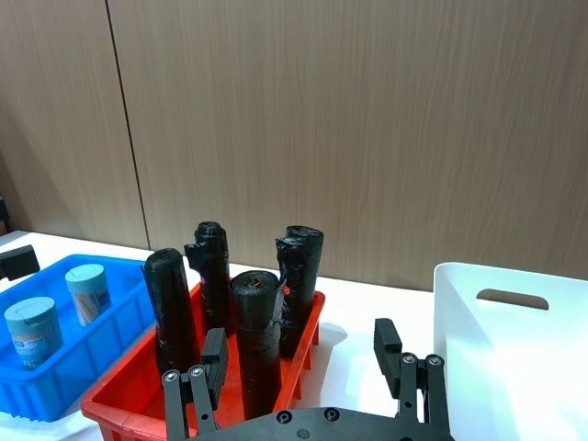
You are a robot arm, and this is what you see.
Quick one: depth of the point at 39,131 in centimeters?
about 75.1 cm
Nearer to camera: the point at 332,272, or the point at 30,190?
the point at 332,272
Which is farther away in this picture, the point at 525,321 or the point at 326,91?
the point at 326,91
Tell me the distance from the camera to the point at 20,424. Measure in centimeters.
about 37.9 cm
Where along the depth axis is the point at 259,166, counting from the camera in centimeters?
about 62.7 cm
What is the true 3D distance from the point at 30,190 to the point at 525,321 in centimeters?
about 98.4 cm
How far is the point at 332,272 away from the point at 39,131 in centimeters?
about 67.0 cm
